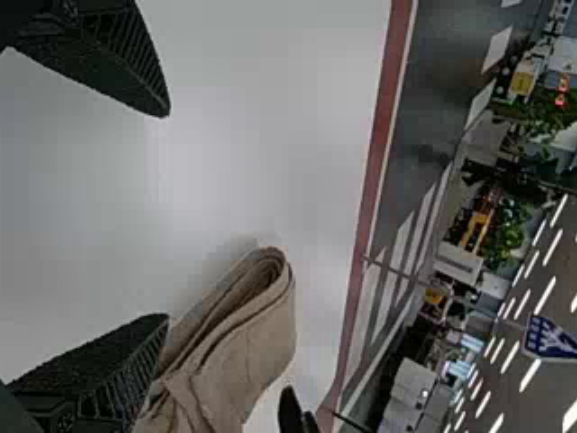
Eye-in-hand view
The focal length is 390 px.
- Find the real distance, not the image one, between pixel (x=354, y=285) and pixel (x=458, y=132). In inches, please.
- 125.4 in
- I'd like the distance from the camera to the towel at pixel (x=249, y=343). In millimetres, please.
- 427 mm
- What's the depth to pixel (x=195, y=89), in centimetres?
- 28.0 cm
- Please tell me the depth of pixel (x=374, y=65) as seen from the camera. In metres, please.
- 0.512 m
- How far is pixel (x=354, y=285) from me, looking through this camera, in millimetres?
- 3718 mm
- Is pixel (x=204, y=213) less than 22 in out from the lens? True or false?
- true
